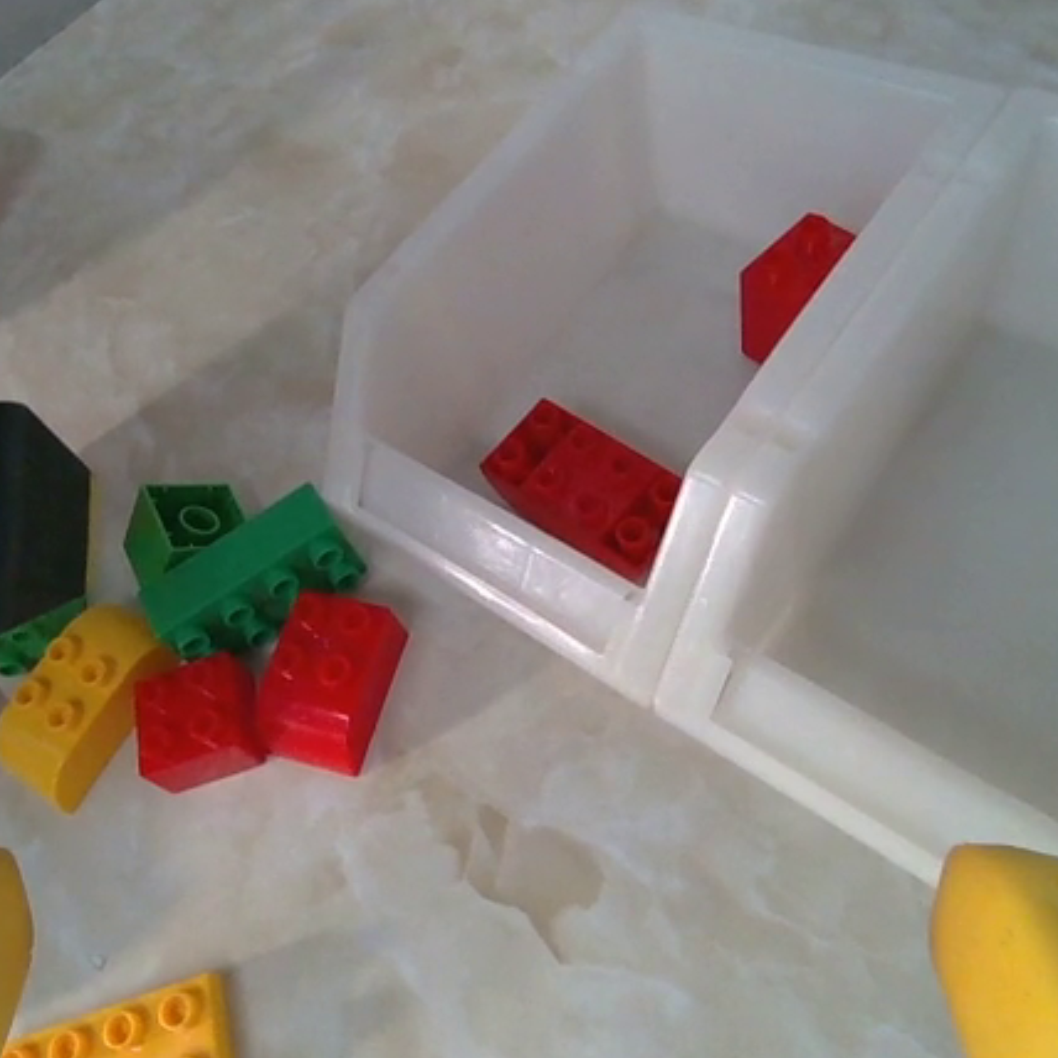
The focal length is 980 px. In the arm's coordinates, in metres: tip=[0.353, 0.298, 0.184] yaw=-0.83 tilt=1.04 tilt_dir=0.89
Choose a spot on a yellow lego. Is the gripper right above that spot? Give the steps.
Yellow lego: at (63, 727)
Spot straight below the gripper: (656, 1045)
Offset right in the image ≈ -0.166 m
Offset up in the image ≈ 0.087 m
Image right, in the arm's axes = (cos(yaw), sin(yaw)) = (cos(-0.83), sin(-0.83)) = (0.675, -0.738)
Image up, in the arm's axes = (-sin(yaw), cos(yaw)) = (0.738, 0.675)
Move = offset right · image right + offset up · image up = -0.166 · (0.675, -0.738) + 0.087 · (0.738, 0.675) = (-0.048, 0.181) m
Target = tip + move = (0.353, 0.298) + (-0.048, 0.181) = (0.305, 0.479) m
Length of the move = √((-0.048)² + 0.181²) = 0.187 m
Lined up (within 0.02 m)? 0.187 ≥ 0.02, so no
